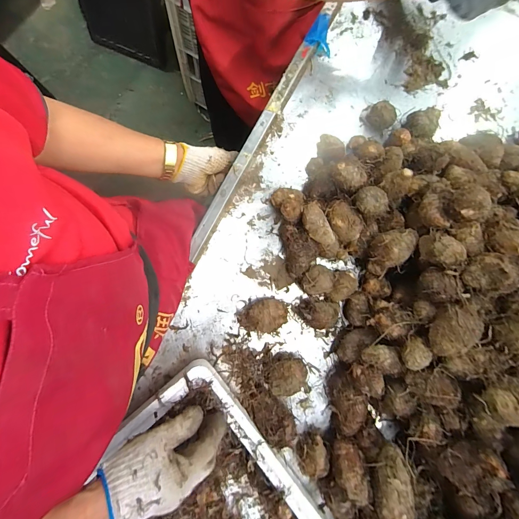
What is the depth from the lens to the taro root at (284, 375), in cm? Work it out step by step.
Edges: (286, 353), (286, 397)
Real span across the line of sight ~ 6.4 cm
Apparent span = 397 - 353 = 44 px
Focal length ~ 300 px
Depth = focal length * real span / apparent span = 300 * 6.4 / 44 = 43.6 cm
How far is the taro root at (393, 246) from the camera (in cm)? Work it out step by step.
Edges: (369, 247), (416, 247)
Real span across the line of sight ~ 6.7 cm
Apparent span = 416 - 369 = 47 px
Depth = focal length * real span / apparent span = 300 * 6.7 / 47 = 42.8 cm
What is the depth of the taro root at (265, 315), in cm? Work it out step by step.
Edges: (237, 315), (287, 315)
Real span across the line of sight ~ 7.6 cm
Apparent span = 287 - 237 = 50 px
Depth = focal length * real span / apparent span = 300 * 7.6 / 50 = 45.6 cm
